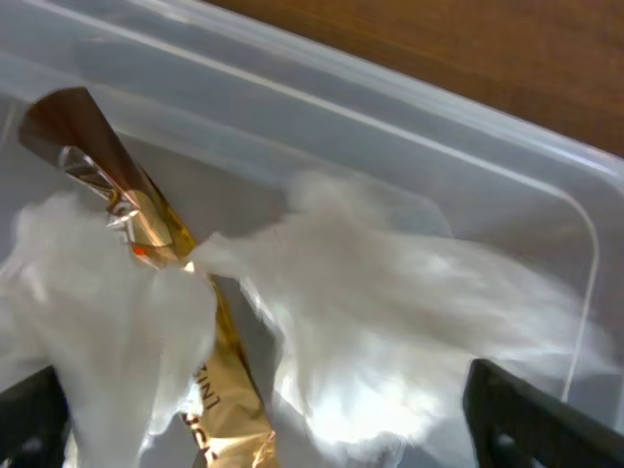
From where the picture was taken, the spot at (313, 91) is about 8 inches away.
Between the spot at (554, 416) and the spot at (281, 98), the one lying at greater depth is the spot at (281, 98).
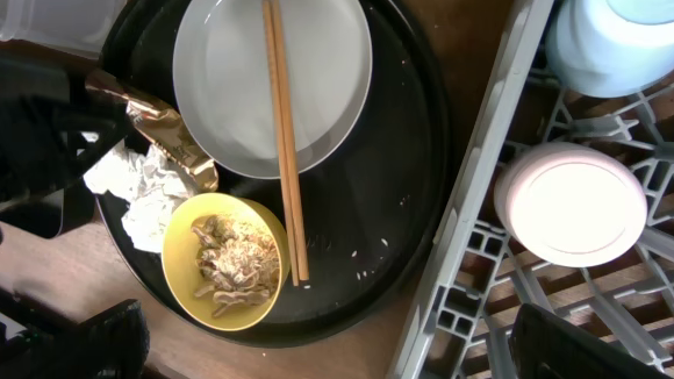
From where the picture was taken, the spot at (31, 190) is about 9 inches away.
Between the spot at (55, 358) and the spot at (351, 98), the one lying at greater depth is the spot at (351, 98).
